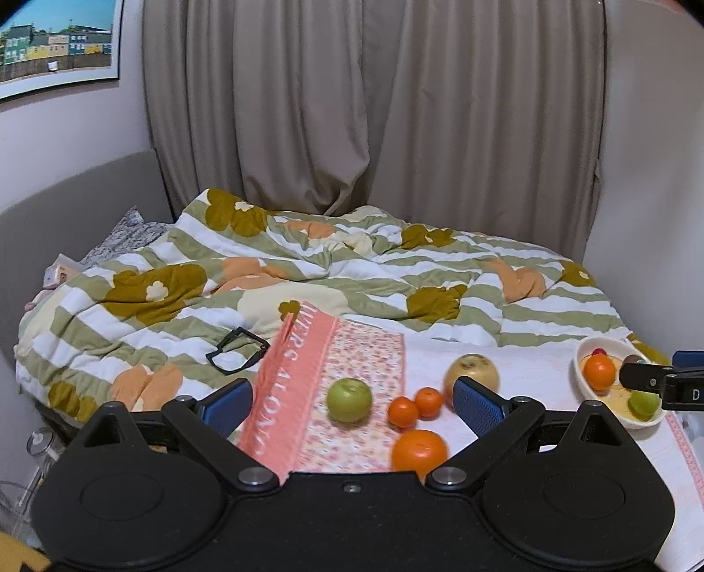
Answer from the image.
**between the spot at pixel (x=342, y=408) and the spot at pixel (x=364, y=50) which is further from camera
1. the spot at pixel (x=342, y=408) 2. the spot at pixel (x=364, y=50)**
2

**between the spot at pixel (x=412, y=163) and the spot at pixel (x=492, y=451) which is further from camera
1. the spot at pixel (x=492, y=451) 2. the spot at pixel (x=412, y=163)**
2

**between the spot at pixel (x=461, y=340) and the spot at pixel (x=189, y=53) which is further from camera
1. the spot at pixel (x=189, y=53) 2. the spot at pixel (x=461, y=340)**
1

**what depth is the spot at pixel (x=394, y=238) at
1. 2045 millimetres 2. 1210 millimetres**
2

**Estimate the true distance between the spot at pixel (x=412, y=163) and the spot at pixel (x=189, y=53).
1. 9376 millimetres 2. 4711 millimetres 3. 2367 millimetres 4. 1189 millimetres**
4

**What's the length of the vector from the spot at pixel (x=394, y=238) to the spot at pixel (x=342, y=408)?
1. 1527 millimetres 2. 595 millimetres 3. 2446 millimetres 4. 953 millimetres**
4

